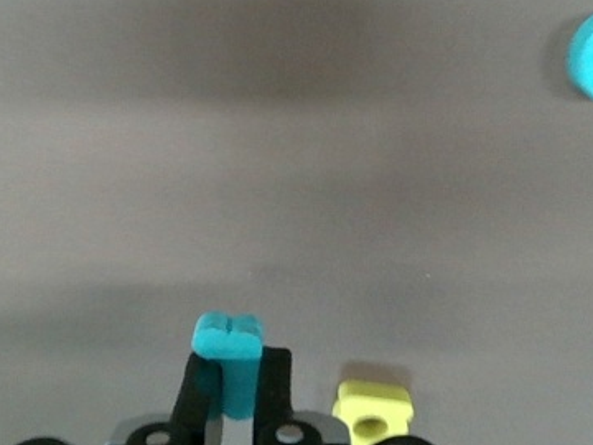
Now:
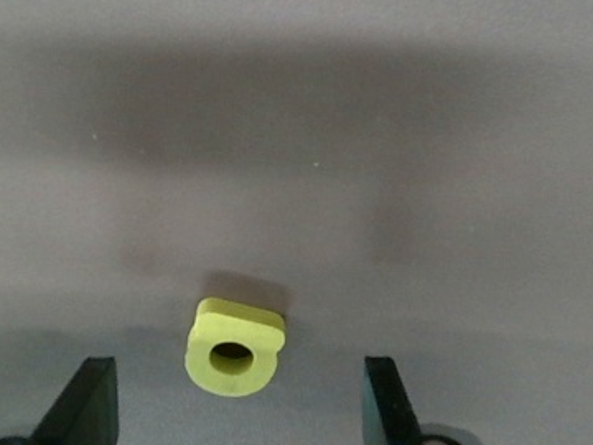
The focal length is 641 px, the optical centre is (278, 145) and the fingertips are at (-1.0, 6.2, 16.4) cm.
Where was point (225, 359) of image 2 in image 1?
[364, 426]
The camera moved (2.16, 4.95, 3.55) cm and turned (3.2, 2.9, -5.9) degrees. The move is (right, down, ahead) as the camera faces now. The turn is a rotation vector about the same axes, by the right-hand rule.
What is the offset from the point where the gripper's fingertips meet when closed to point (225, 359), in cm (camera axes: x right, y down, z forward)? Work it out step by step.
Same point in image 1: (364, 426)
Lens distortion: small
Without the rotation = (364, 426) rotated by (-3.2, -2.9, 5.9) degrees = (301, 474)
Shift in y = 474 - 359 = 115 px
Pixels from centre = 474 - 145 = 329 px
Depth = (focal length * move down - pixels from centre * move ahead) / shift = (641 * 4.95 - 329 * 3.55) / 115 = (3172.95 - 1167.95) / 115 = 2005 / 115 = 17.4 cm
Right of the camera = (x - centre x) * depth / focal length = (225 - 278) * 17.4 / 641 = -1.4 cm
Down from the camera = (y - centre y) * depth / focal length = (359 - 145) * 17.4 / 641 = 5.8 cm
From the fingertips = (right, down, depth) - fingertips = (-1.4, 5.8, 17.4) - (-1.0, 6.2, 16.4) = (-0.4, -0.4, 1.0) cm
If I closed now, would that point be between the fingertips? maybe
